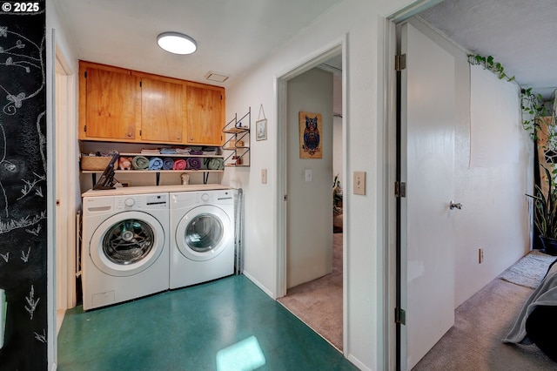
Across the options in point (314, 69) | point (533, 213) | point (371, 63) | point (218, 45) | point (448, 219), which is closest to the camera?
point (371, 63)

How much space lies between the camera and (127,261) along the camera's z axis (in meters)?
2.30

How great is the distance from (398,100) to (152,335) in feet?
7.36

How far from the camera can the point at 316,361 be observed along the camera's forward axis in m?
1.55

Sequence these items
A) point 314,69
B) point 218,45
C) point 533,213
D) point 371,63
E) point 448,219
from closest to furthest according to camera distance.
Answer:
point 371,63 < point 448,219 < point 218,45 < point 314,69 < point 533,213

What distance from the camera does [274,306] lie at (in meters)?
2.19

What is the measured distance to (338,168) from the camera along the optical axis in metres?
5.28

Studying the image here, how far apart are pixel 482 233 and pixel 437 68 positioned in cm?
169

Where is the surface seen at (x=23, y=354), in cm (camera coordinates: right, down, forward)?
(-128, 84, 126)

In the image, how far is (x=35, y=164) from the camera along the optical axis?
128 centimetres

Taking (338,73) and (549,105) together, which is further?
(549,105)

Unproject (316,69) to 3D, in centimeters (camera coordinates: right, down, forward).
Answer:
(39, -121, 262)

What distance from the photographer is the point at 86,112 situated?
97.1 inches

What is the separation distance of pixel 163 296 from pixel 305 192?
5.59 feet

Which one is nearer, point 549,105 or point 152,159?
point 152,159

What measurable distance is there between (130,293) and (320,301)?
1.72 metres

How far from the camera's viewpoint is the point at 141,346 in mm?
1703

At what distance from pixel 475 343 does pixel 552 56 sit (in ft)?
8.46

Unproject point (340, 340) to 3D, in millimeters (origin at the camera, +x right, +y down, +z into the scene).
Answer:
(427, 1067, 1728)

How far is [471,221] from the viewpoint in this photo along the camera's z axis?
2.20m

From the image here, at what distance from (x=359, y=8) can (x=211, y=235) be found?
7.85ft

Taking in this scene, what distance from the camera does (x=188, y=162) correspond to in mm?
3152

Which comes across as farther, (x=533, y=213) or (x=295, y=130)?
(x=533, y=213)
